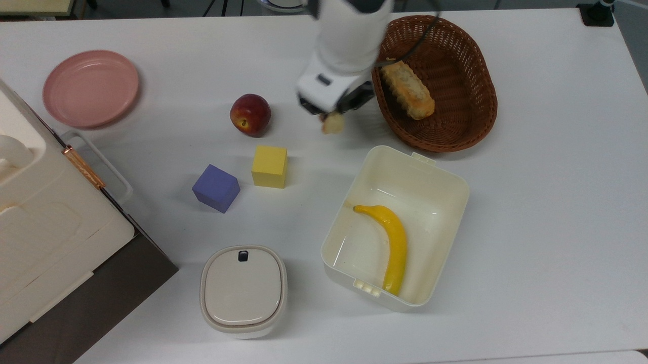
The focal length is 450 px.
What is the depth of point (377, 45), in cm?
58.0
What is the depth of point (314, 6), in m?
0.58
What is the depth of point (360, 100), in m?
0.79
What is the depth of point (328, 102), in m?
0.63
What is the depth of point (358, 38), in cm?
54.8
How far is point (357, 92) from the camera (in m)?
0.70
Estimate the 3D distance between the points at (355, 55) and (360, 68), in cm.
3.7
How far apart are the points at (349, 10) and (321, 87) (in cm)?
13.7
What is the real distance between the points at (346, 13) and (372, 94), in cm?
26.0
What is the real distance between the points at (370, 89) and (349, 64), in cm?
16.8
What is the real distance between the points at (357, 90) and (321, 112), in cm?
11.8
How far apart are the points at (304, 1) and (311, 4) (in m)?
0.02
